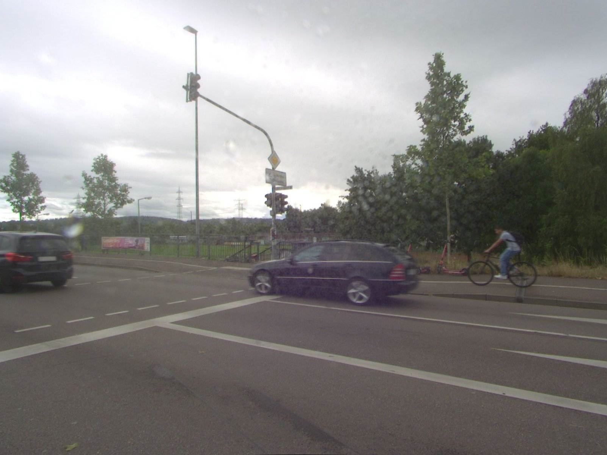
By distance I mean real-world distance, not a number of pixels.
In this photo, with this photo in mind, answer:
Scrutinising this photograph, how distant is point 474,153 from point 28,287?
38500 millimetres

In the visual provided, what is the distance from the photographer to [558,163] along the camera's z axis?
36392mm

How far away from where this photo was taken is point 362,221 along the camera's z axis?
41339 millimetres

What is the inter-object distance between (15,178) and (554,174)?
48.2m

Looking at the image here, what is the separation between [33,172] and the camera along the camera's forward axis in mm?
32359

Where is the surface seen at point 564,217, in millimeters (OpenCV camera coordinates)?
(23099, -868, 33358)

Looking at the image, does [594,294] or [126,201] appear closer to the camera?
[594,294]

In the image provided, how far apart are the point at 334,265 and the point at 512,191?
3782cm

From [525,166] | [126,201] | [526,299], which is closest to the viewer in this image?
[526,299]

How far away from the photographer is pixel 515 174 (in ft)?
122

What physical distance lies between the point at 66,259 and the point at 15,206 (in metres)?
28.8

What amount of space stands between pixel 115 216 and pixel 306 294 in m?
22.2

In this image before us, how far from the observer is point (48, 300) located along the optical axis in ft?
28.2

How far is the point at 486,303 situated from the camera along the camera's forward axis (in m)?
8.92

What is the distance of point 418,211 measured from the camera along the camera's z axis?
131ft

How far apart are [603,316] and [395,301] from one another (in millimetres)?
4082

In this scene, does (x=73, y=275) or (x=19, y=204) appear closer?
(x=73, y=275)

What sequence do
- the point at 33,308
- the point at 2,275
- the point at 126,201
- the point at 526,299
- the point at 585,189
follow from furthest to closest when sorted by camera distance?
the point at 585,189, the point at 126,201, the point at 2,275, the point at 526,299, the point at 33,308

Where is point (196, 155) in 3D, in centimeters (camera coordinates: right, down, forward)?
(-594, -383, 2069)

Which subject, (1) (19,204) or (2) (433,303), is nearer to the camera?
(2) (433,303)

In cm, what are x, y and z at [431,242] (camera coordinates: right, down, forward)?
(1376, 155, 4020)

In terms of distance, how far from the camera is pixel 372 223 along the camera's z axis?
41.0 meters

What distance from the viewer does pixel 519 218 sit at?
140ft
